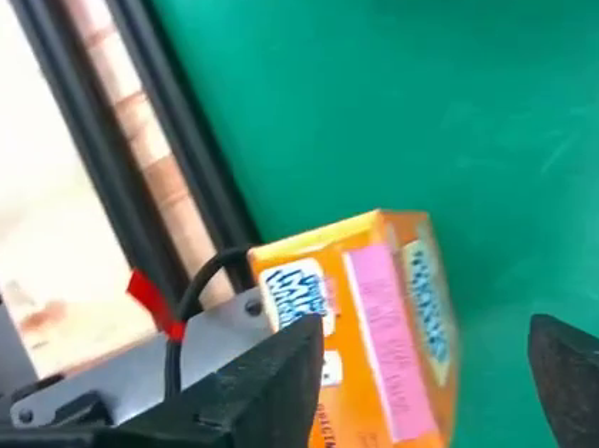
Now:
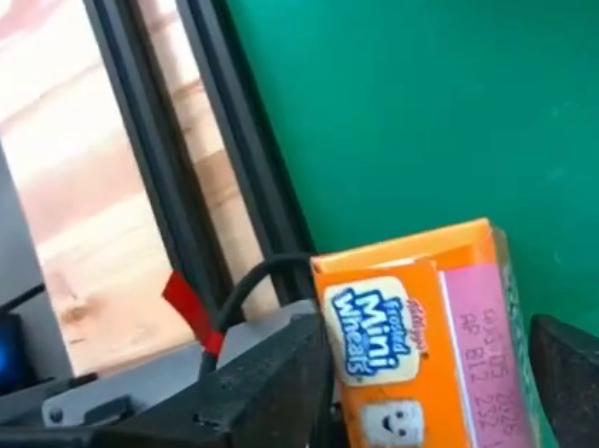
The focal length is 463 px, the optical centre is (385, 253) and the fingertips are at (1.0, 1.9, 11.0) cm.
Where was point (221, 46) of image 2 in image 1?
[159, 57]
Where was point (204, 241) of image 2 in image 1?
[157, 239]
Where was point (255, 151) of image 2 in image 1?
[201, 155]
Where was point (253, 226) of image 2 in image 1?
[205, 224]
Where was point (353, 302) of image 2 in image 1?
[282, 280]
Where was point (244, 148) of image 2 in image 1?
[190, 153]
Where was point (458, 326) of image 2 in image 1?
[361, 292]
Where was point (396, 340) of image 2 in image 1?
[316, 306]
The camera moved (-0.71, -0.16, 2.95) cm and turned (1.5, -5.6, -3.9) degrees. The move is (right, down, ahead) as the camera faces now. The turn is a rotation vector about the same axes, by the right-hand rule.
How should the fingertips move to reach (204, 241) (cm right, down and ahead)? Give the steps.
Same point in image 1: (157, 239)
Lens distortion: small
Without the rotation = (157, 239) rotated by (-1.5, 5.6, 3.9) degrees = (212, 238)
Shift in x = 212 − 204 = 8 px, too small to triangulate
Estimated depth ≈ 23.1 cm
Right of the camera = (x − centre x) × depth / focal length = (204 − 385) × 23.1 / 463 = -9.0 cm
Down from the camera = (y − centre y) × depth / focal length = (241 − 253) × 23.1 / 463 = -0.6 cm
Offset = (right, down, depth) − fingertips = (-9.0, -0.6, 23.1) − (1.0, 1.9, 11.0) = (-10.0, -2.5, 12.1) cm
Between the fingers? no
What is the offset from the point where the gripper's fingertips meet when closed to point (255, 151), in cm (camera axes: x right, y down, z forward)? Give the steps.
Same point in image 1: (201, 155)
Lens distortion: small
Without the rotation = (201, 155) rotated by (-1.5, 5.6, 3.9) degrees = (259, 160)
Shift in y = 160 − 151 = 9 px, too small to triangulate
Estimated depth ≈ 22.2 cm
Right of the camera = (x − centre x) × depth / focal length = (255 − 385) × 22.2 / 463 = -6.2 cm
Down from the camera = (y − centre y) × depth / focal length = (151 − 253) × 22.2 / 463 = -4.9 cm
Offset = (right, down, depth) − fingertips = (-6.2, -4.9, 22.2) − (1.0, 1.9, 11.0) = (-7.2, -6.8, 11.2) cm
Between the fingers? no
